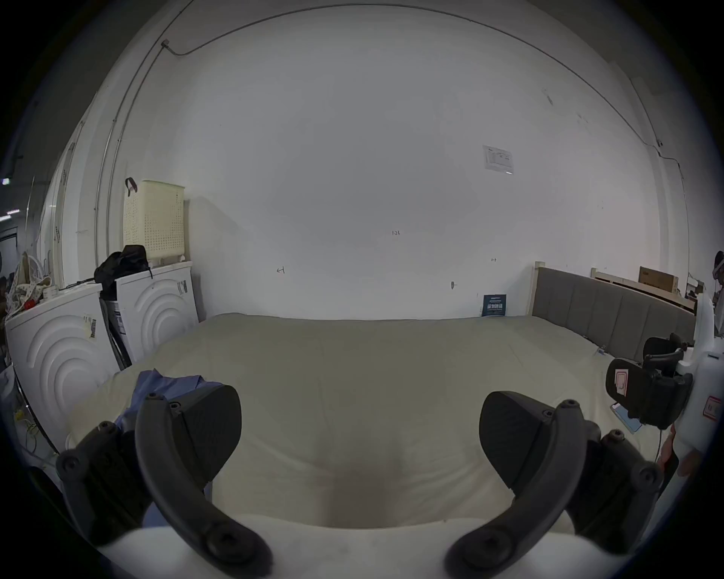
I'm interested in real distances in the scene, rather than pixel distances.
The distance from pixel (293, 222) to pixel (273, 161) is 401 millimetres.
Of pixel (397, 245) and pixel (253, 458), the camera is farther from pixel (397, 245).
The depth of pixel (273, 161) is 1007 millimetres.
From pixel (397, 245) to pixel (434, 254) it is 211 millimetres.
